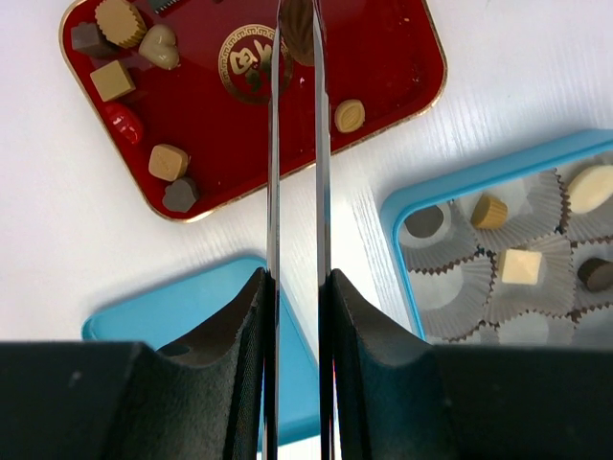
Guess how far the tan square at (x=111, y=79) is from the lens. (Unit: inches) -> 10.4 inches or so.
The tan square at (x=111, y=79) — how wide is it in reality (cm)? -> About 2.5 centimetres.
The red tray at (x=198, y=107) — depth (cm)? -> It's 28.4 centimetres away.
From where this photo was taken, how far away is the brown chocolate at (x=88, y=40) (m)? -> Looks like 0.252 metres.
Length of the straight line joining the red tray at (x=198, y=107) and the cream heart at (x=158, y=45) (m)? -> The distance is about 0.048 metres.
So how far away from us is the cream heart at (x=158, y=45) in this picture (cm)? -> 26.2 centimetres.
